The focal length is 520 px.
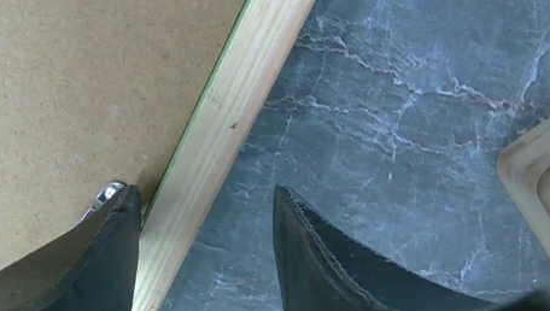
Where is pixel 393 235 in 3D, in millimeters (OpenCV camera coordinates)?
(39, 26, 180)

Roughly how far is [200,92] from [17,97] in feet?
0.172

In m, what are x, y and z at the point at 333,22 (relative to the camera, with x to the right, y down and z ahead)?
(0.017, -0.040, 0.157)

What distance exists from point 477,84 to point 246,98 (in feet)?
0.247

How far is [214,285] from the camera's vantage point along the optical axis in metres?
0.177

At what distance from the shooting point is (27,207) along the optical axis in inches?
5.91

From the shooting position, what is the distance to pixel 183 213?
0.149m

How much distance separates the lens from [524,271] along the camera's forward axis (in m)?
0.191

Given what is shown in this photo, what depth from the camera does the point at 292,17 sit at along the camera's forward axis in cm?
13.6

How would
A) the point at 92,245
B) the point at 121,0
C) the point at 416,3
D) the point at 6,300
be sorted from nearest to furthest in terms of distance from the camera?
1. the point at 6,300
2. the point at 92,245
3. the point at 121,0
4. the point at 416,3

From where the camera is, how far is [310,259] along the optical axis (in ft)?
0.309

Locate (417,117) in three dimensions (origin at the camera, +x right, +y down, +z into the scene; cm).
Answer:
(4.4, -1.2, 16.9)

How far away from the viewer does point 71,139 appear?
0.146 m

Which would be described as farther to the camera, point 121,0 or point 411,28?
point 411,28

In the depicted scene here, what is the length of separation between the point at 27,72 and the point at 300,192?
0.091m

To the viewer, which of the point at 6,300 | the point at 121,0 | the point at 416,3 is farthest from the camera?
the point at 416,3

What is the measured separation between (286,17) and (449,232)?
0.310 feet

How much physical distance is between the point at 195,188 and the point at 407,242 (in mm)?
77

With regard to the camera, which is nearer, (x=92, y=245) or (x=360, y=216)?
(x=92, y=245)

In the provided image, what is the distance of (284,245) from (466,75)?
0.084 metres

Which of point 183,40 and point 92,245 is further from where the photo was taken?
point 183,40

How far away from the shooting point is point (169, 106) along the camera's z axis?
14.8 cm

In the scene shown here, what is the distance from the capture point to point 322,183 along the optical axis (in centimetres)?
17.1
